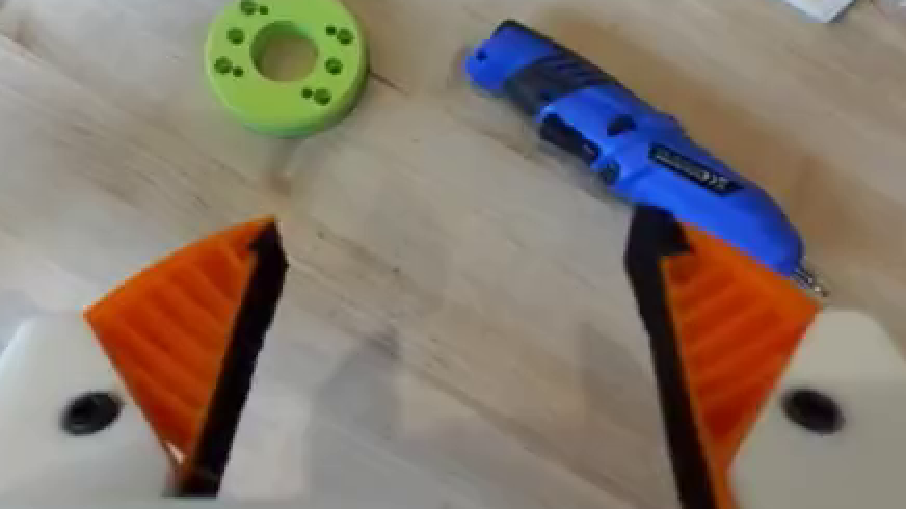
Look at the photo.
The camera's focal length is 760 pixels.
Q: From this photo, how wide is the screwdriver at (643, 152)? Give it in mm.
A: 51 mm
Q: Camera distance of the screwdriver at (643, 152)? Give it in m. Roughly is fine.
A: 0.40 m
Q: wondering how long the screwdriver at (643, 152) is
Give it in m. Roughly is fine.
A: 0.23 m
